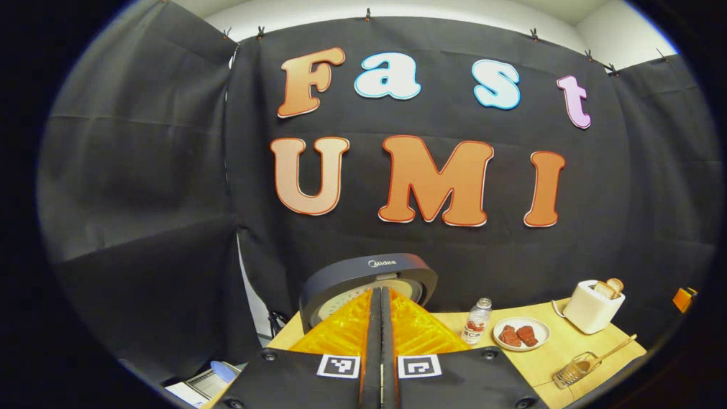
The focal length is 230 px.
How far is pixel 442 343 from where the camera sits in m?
0.078

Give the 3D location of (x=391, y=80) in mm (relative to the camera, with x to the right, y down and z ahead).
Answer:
(92, -483, 683)

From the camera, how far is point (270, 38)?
0.729m

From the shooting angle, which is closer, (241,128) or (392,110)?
(392,110)

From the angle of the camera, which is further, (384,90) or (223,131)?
(223,131)

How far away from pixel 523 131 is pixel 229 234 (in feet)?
3.997

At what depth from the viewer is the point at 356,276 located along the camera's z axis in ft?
0.843

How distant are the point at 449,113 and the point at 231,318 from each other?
4.283 ft

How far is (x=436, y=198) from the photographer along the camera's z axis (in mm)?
704

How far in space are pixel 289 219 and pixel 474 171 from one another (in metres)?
0.691

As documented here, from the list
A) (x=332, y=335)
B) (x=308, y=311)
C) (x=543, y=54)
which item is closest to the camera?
(x=332, y=335)

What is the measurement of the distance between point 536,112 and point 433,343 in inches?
35.83

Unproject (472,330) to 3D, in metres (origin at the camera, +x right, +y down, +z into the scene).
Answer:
(0.280, 0.387, 0.477)

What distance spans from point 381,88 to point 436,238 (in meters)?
0.607

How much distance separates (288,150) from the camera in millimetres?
792

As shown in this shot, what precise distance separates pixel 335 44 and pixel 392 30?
0.774ft

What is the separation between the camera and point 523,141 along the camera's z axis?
2.054 ft

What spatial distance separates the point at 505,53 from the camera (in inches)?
22.72

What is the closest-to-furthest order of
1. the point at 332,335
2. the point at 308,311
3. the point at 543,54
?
1. the point at 332,335
2. the point at 308,311
3. the point at 543,54

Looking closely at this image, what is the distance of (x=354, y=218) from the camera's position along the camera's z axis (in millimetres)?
771

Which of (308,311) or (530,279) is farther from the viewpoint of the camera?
(530,279)

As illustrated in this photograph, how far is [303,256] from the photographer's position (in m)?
0.871

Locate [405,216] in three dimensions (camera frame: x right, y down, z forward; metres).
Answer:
(0.136, 0.043, 0.732)
